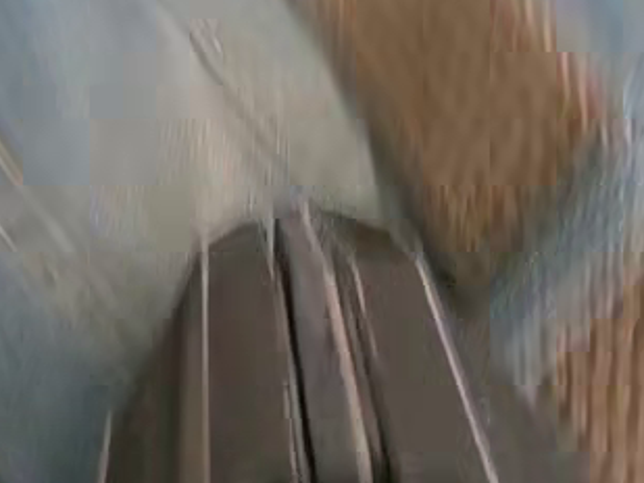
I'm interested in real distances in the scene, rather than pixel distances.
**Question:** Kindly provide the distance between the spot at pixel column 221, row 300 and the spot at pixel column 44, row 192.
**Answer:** 4.0cm

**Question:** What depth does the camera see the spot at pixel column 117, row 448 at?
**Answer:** 6.2cm

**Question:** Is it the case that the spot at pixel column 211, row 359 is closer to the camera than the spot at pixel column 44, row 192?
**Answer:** yes

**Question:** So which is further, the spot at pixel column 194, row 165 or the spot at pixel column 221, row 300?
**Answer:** the spot at pixel column 194, row 165

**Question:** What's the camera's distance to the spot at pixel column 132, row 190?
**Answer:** 9.8cm

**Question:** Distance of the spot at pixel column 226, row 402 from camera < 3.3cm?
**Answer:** no

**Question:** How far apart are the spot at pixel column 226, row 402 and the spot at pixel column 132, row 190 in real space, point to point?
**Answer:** 4.4cm

